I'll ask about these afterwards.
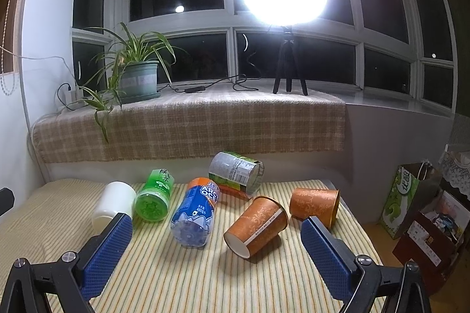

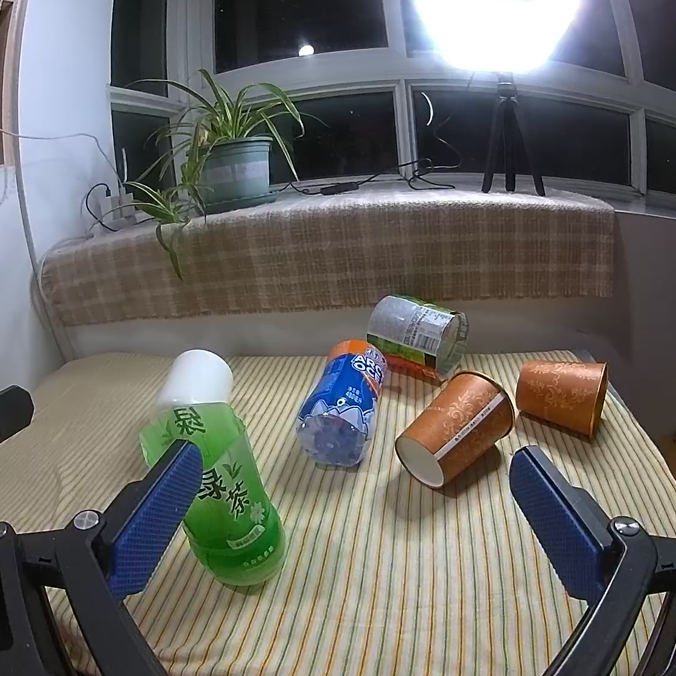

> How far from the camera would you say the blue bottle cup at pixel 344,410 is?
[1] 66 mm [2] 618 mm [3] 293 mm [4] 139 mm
[3]
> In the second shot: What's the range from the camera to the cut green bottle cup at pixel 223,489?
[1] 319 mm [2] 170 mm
[2]
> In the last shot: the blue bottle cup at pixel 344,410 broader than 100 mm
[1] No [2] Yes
[1]
